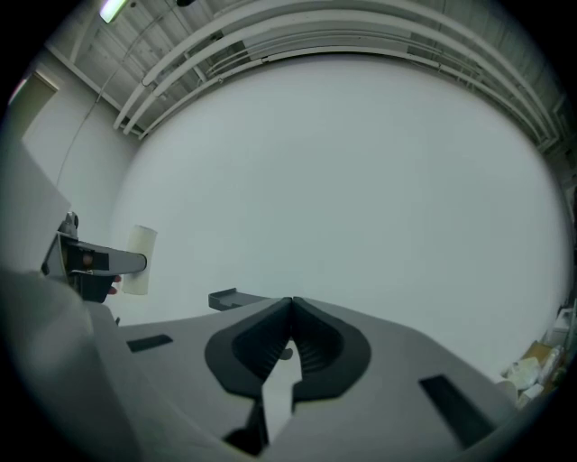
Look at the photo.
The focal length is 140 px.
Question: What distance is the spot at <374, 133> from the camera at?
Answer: 0.308 meters

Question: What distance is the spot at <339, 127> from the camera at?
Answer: 0.338 meters

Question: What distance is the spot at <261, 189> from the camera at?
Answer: 0.333 meters

